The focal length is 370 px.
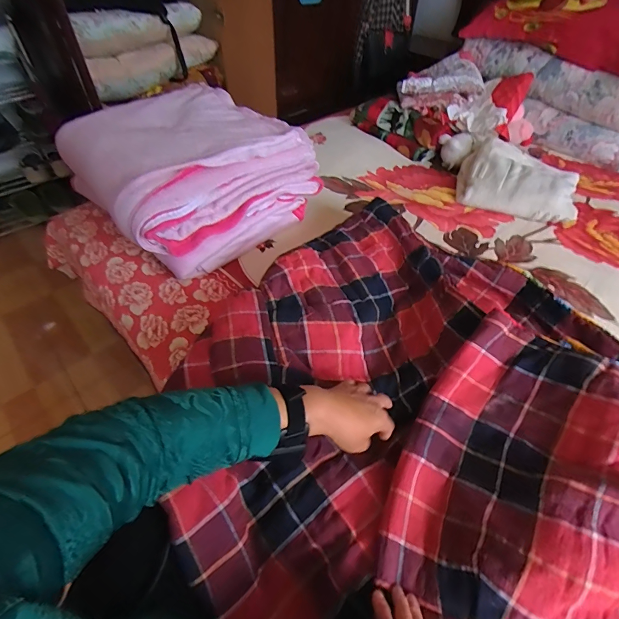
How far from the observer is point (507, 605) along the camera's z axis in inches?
14.81

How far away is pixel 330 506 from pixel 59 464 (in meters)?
0.352

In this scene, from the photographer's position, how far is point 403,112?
3.967ft

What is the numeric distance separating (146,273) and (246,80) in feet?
3.142

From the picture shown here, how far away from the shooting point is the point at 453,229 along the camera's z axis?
3.073 ft

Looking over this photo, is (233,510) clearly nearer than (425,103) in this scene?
Yes

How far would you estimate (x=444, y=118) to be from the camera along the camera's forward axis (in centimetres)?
116.4

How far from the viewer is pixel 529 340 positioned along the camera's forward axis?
55.5 cm

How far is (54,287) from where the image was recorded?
130.8cm

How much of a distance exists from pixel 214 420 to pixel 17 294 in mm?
1346

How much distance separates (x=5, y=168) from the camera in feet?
4.634

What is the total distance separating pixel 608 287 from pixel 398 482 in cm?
70.1

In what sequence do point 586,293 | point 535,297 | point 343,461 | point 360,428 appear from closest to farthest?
1. point 360,428
2. point 343,461
3. point 535,297
4. point 586,293

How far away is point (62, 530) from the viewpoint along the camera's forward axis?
215 millimetres

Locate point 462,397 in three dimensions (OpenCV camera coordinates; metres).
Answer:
(0.223, 0.127, 0.533)

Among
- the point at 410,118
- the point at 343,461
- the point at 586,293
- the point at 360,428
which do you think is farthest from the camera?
the point at 410,118

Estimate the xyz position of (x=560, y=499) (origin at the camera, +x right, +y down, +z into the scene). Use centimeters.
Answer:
(28.6, 21.7, 41.9)

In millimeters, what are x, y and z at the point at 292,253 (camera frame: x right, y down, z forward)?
(-34, -109, 718)

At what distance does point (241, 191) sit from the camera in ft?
2.486

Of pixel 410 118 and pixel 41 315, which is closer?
pixel 410 118

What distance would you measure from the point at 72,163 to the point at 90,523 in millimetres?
926

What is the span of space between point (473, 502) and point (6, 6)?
1773 millimetres

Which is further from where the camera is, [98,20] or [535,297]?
[98,20]
